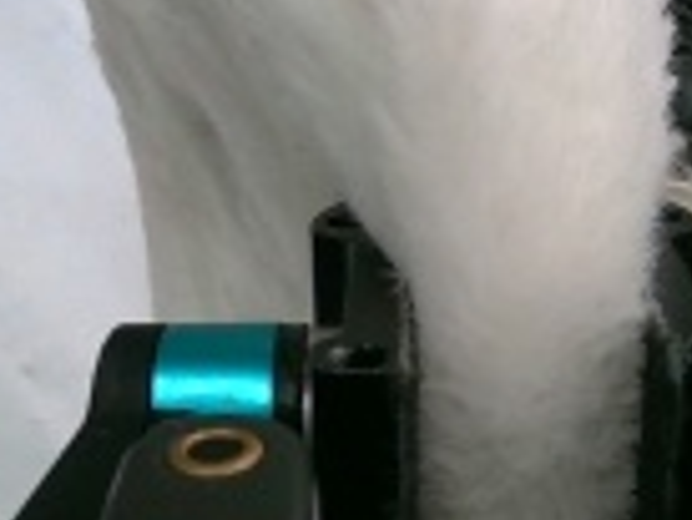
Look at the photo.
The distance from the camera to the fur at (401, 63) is 4 in.
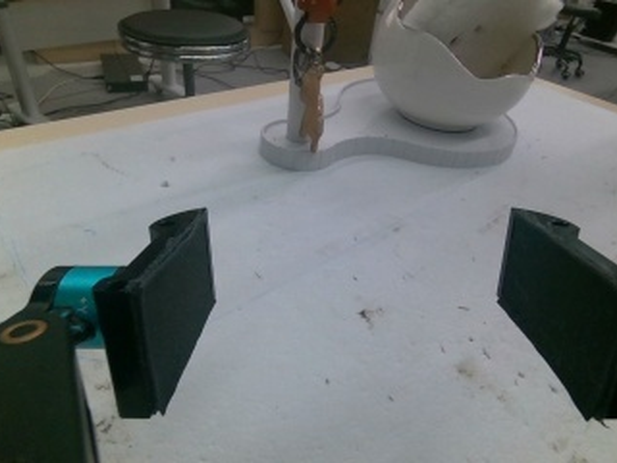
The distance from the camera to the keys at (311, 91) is 11 in.
